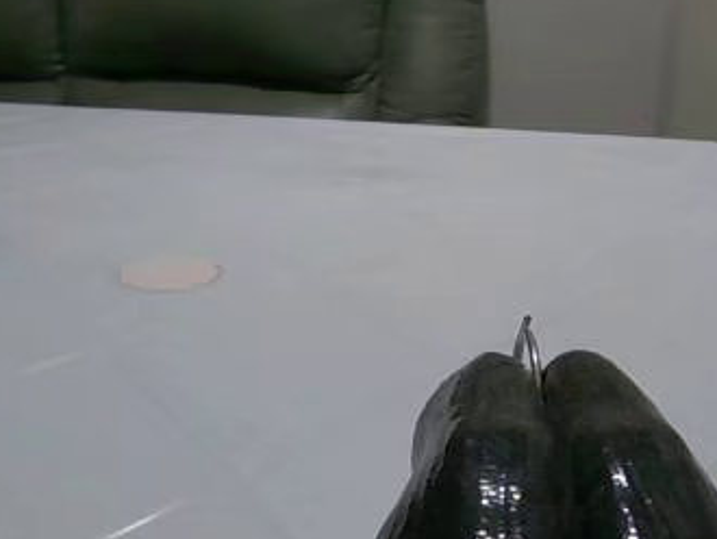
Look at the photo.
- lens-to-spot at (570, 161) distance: 80.6 centimetres
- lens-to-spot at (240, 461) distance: 31.4 centimetres
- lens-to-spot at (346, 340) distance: 41.0 centimetres
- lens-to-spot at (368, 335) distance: 41.2 centimetres
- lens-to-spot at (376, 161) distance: 81.7 centimetres
